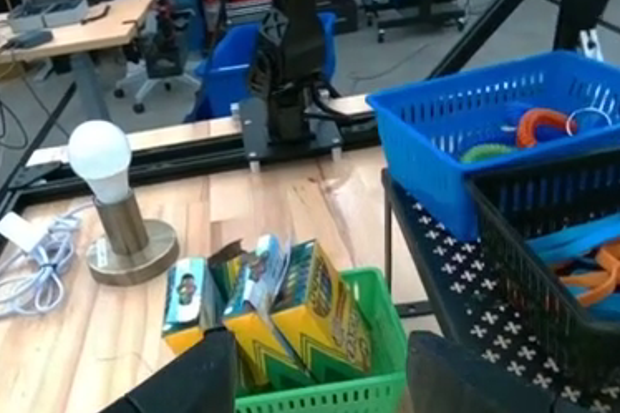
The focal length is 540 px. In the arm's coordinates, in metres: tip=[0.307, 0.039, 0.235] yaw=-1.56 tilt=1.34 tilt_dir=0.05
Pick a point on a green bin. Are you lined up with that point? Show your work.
Green bin: at (322, 405)
Going straight down, the gripper lands: below the picture
Gap right in the picture ≈ -0.019 m
Gap up in the picture ≈ 0.168 m
Picture right, in the arm's axes = (cos(yaw), sin(yaw)) = (cos(-1.56), sin(-1.56)) = (0.011, -1.000)
Picture up, in the arm's axes = (-sin(yaw), cos(yaw)) = (1.000, 0.011)
Move = gap right · picture right + gap up · picture up = -0.019 · (0.011, -1.000) + 0.168 · (1.000, 0.011) = (0.168, 0.021) m
New position = tip + move = (0.307, 0.039) + (0.168, 0.021) = (0.475, 0.060) m
Distance to move = √(0.168² + 0.021²) = 0.169 m
Lined up (within 0.02 m)? 0.169 ≥ 0.02, so no
